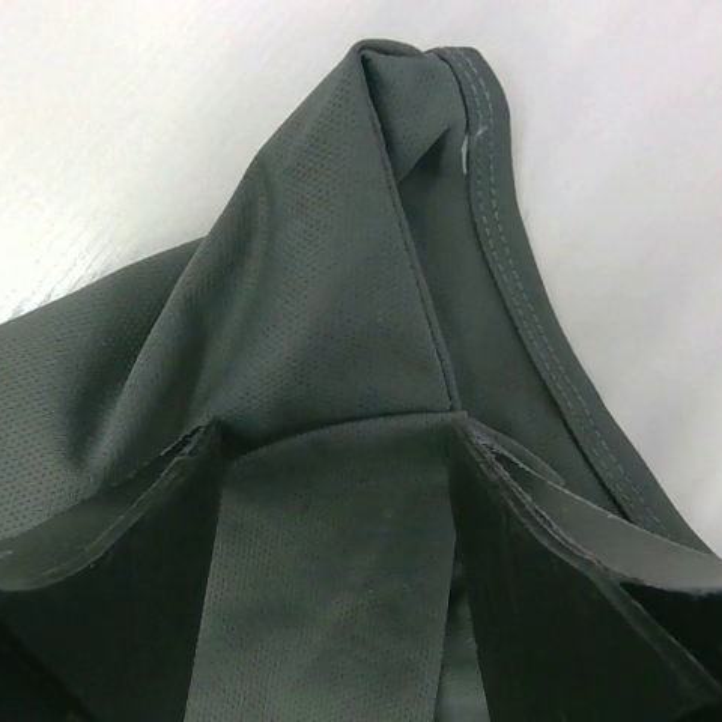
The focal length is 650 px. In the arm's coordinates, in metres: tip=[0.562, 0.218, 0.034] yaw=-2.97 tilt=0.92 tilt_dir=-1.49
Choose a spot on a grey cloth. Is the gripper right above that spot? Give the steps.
Grey cloth: at (345, 324)
Going straight down, the gripper lands at: (334, 438)
Error right in the picture ≈ 0.001 m
Error up in the picture ≈ 0.026 m
Picture right, in the arm's axes = (cos(yaw), sin(yaw)) = (cos(-2.97), sin(-2.97)) = (-0.985, -0.171)
Picture up, in the arm's axes = (-sin(yaw), cos(yaw)) = (0.171, -0.985)
Move = error right × picture right + error up × picture up = 0.001 × (-0.985, -0.171) + 0.026 × (0.171, -0.985) = (0.003, -0.026) m
Target = tip + move = (0.562, 0.218) + (0.003, -0.026) = (0.565, 0.192) m
Length of the move = √(0.003² + (-0.026)²) = 0.026 m
Lined up (within 0.02 m)? 0.026 ≥ 0.02, so no
